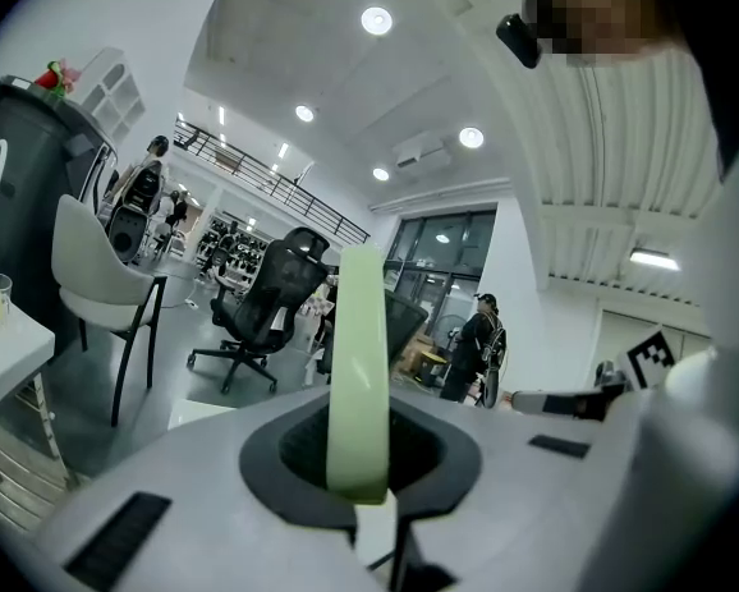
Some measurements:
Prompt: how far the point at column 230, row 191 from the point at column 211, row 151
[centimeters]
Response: My estimate is 150.5 cm.

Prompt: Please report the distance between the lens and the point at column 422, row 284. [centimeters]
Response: Close to 548.3 cm.

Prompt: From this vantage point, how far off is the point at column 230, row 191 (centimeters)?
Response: Maybe 430.3 cm.

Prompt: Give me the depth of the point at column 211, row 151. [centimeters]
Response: I'd say 375.4 cm.

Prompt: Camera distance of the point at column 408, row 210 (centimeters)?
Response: About 629.5 cm from the camera.

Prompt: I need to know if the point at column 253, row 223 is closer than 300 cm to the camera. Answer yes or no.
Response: no

